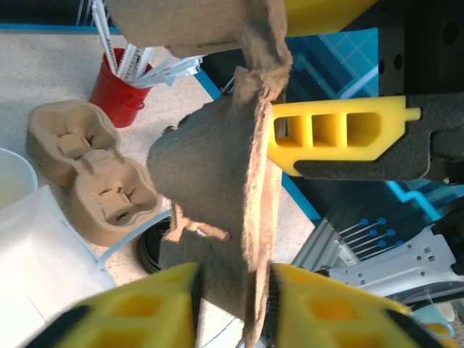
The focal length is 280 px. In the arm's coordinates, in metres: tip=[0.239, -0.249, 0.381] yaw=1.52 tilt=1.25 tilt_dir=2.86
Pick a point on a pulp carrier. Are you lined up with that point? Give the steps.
Pulp carrier: pixel (217, 167)
Going straight down, the gripper lands at: (232, 279)
Gap right in the picture ~ -0.023 m
Gap up in the picture ~ 0.020 m
Picture right, in the arm's axes = (cos(yaw), sin(yaw)) = (cos(1.52), sin(1.52)) = (0.051, 0.999)
Picture up, in the arm's axes = (-sin(yaw), cos(yaw)) = (-0.999, 0.051)
Move = gap right * picture right + gap up * picture up = -0.023 * (0.051, 0.999) + 0.020 * (-0.999, 0.051) = (-0.021, -0.022) m
New position = tip + move = (0.239, -0.249) + (-0.021, -0.022) = (0.218, -0.271) m
Distance to move = sqrt((-0.021)**2 + (-0.022)**2) = 0.030 m
Lined up (within 0.02 m)? 0.030 >= 0.02, so no
